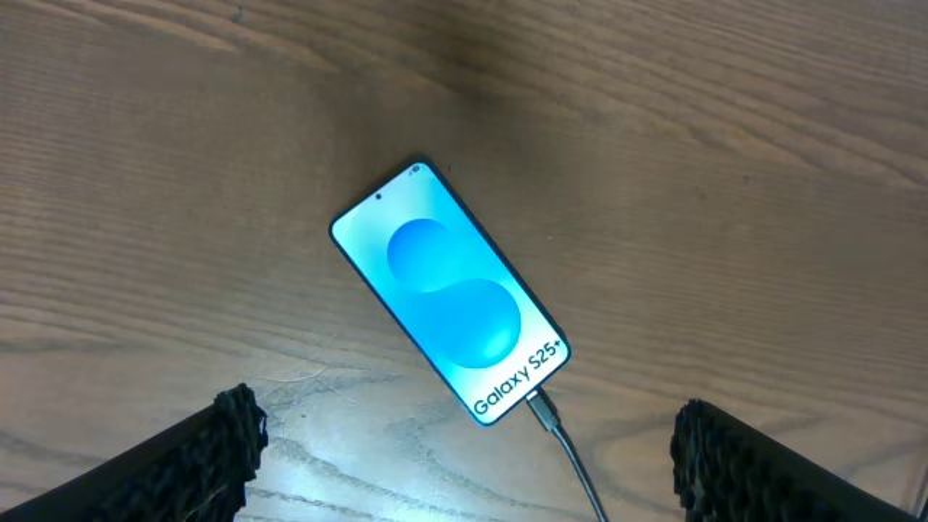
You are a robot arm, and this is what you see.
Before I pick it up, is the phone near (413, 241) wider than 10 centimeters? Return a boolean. false
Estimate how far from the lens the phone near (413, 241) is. around 28.5 centimeters
